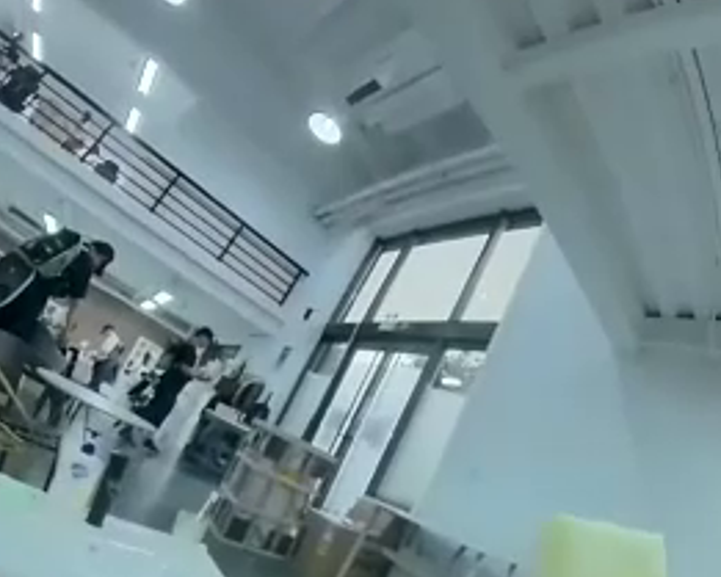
Prompt: What's the depth of the spot at <399, 164> in this frame?
[A] 954 cm
[B] 605 cm
Response: B

Prompt: camera to the spot at <537, 415> distance pls
[A] 795 cm
[B] 269 cm
[C] 463 cm
Response: B

Prompt: Which one is closer to the lens, the spot at <269, 559> or the spot at <363, 244>, in this image?
[A] the spot at <269, 559>
[B] the spot at <363, 244>
Response: A

Prompt: Please tell me the depth of the spot at <636, 285> as seen from the camera.
[A] 456 cm
[B] 231 cm
[C] 165 cm
[D] 325 cm
Response: B

Prompt: does the spot at <716, 321> exceed 400 cm in distance from the camera
[A] No
[B] Yes
Response: A

Prompt: how far away is the spot at <412, 291> from the camera in this shot
[A] 5165 cm
[B] 1143 cm
[C] 2430 cm
[D] 538 cm
Response: D

Prompt: How far off is the spot at <412, 291> from the spot at <269, 559>?
[A] 364 cm
[B] 758 cm
Response: A

